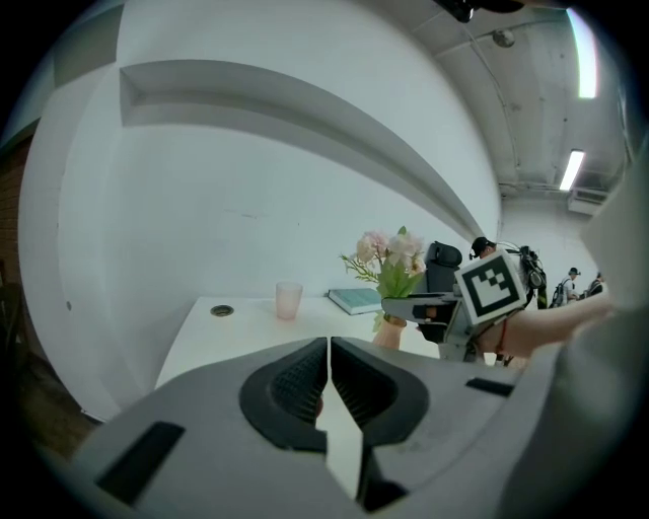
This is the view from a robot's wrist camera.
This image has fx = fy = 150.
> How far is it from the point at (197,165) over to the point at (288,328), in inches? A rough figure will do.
22
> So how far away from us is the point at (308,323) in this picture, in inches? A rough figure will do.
16
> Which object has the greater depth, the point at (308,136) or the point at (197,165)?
point at (308,136)
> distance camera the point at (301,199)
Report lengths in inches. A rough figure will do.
20
